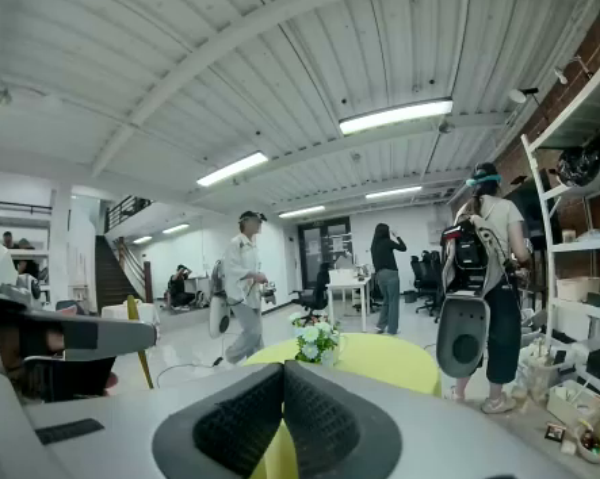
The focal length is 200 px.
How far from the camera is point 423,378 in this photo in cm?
47.1

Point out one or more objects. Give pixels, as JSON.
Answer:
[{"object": "flowers", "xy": [316, 343]}]

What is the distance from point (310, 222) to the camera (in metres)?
6.326

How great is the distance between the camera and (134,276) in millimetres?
5432

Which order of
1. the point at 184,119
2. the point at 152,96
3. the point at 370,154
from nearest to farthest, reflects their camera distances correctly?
the point at 152,96 → the point at 184,119 → the point at 370,154

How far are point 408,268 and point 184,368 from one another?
231.14 inches

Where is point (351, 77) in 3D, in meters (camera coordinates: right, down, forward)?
(0.603, -1.842, 2.040)

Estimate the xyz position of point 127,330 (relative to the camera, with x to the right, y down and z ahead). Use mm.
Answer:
(-138, 71, 123)

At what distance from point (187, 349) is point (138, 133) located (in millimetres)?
3387

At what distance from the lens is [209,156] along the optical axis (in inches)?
128.62

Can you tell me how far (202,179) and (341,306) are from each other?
4.236m

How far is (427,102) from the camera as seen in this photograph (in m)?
1.871

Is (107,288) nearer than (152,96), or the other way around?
(152,96)

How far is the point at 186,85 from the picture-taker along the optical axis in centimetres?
184.0

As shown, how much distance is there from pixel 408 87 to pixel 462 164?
10.261 feet

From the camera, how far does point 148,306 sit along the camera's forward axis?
2735 mm

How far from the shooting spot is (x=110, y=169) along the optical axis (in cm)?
285.9

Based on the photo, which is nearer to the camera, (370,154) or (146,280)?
(370,154)
